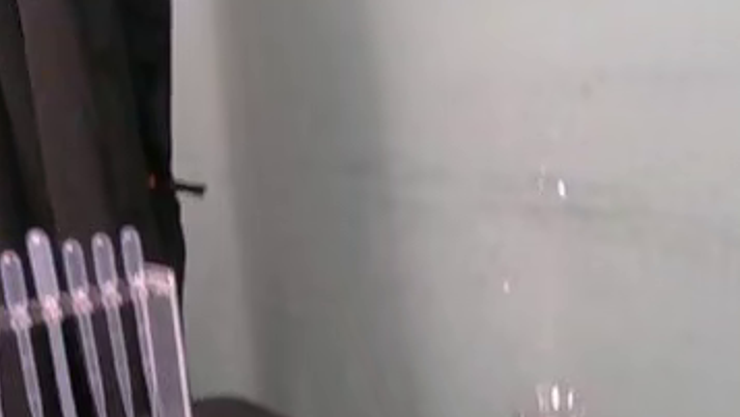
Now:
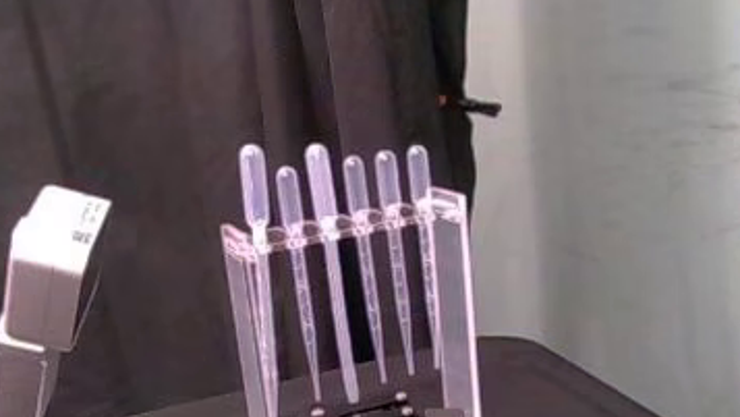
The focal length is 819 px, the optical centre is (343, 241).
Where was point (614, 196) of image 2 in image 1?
[309, 264]
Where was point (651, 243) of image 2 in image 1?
[342, 304]
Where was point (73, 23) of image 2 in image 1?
out of view
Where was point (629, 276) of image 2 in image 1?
[326, 335]
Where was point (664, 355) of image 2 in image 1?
[359, 402]
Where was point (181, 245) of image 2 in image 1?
out of view
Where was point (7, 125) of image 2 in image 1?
out of view
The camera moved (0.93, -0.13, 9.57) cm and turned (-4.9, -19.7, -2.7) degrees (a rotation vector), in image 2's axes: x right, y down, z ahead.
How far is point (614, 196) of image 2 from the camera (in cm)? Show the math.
Match in image 1: (309, 264)
Lens distortion: small
Corrected for the turn = (309, 264) rotated by (4.9, 19.7, 2.7) degrees = (599, 198)
Parallax in x = 599 − 614 = -15 px
Pixels from centre = 599 − 343 = 256 px
Depth = (focal length × move right − pixels from centre × move ahead) / parallax = (819 × 0.93 − 256 × 9.57) / (-15) = (761.67 − 2449.92) / (-15) = -1688.25 / (-15) = 112.5 cm
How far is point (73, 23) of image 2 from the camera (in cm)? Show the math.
Match in image 1: out of view, so can't triangulate
Depth ≈ 115.8 cm
